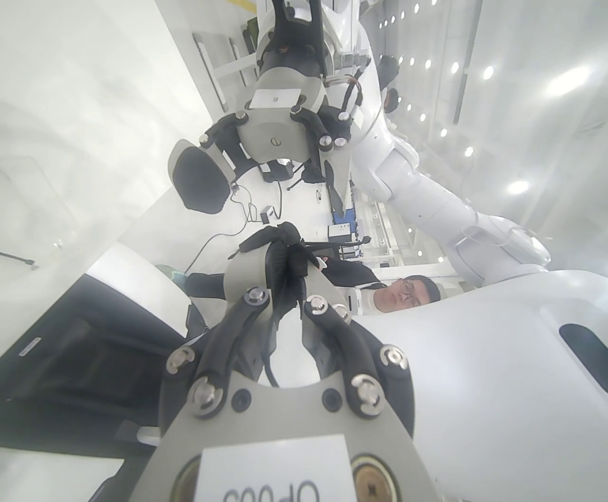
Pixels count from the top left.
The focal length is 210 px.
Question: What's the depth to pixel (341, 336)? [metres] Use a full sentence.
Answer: The camera sees pixel (341, 336) at a depth of 0.077 m.

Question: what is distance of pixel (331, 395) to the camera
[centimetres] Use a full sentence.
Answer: Pixel (331, 395) is at a depth of 6.2 cm.

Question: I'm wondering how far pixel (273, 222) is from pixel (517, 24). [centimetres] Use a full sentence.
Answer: The estimated distance from pixel (273, 222) to pixel (517, 24) is 477.4 cm.

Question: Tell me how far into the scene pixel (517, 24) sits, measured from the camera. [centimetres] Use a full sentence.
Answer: The distance between the lens and pixel (517, 24) is 318.9 cm.

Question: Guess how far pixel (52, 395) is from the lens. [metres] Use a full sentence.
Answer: The camera is separated from pixel (52, 395) by 0.464 m.

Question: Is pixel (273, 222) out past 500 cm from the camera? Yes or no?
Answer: No.

